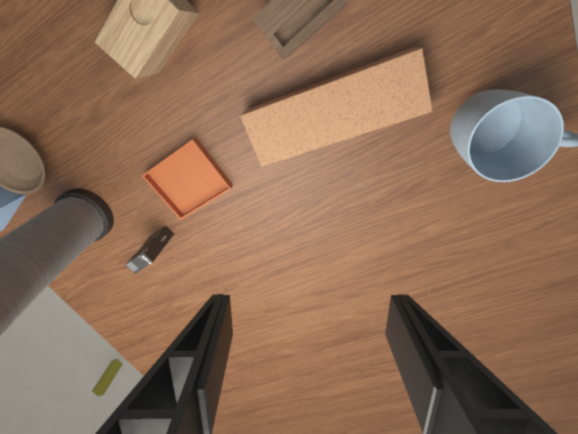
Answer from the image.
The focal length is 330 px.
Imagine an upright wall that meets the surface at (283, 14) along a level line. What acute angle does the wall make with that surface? About 89 deg
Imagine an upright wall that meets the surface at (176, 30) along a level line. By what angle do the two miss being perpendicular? About 90 deg
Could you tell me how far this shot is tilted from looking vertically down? About 30 deg
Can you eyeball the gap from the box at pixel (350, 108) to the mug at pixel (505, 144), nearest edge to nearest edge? About 34 millimeters
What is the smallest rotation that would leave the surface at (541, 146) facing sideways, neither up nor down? About 1 deg
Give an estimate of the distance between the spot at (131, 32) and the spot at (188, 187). About 214 millimeters
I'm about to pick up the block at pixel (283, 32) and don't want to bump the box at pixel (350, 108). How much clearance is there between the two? About 41 millimeters
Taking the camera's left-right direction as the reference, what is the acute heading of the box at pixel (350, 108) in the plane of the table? About 20 deg
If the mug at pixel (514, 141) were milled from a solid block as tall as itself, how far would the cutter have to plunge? About 73 millimeters
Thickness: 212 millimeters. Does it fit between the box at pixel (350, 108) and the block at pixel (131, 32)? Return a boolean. False
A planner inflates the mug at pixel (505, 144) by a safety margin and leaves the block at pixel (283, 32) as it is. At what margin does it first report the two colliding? About 178 millimeters
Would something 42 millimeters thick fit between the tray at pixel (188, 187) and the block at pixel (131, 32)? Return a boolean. True
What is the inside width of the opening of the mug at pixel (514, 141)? About 88 millimeters
